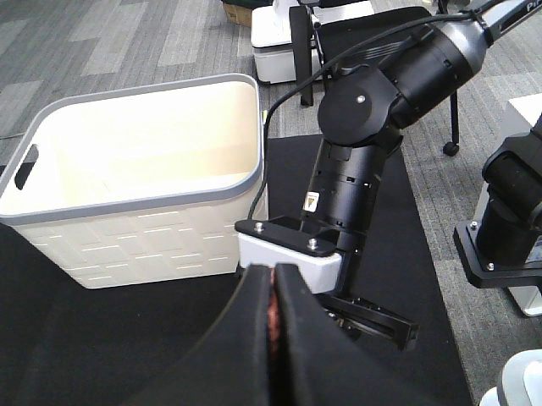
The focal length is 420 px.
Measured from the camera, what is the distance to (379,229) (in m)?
0.68

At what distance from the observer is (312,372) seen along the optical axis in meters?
0.07

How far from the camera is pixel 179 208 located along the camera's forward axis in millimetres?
534

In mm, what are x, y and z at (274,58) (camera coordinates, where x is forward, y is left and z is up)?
(2152, -28, 647)

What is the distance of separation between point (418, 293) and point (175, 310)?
1.168 ft

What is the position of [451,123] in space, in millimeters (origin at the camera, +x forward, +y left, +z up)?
(1715, -743, 247)

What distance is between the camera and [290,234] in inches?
13.21

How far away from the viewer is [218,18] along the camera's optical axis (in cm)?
294.0

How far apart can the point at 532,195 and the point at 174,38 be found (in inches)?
108.03

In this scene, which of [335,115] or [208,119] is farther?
[208,119]

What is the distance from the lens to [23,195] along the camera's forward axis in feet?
2.01

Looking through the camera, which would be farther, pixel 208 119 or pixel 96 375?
pixel 208 119

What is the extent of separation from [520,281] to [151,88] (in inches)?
24.11

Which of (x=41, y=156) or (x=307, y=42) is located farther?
(x=307, y=42)

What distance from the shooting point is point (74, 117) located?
0.73m

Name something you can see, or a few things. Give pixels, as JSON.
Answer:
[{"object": "towel", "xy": [272, 318]}]

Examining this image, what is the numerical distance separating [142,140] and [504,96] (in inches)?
69.25

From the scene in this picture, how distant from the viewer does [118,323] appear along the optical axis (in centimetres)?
63.2
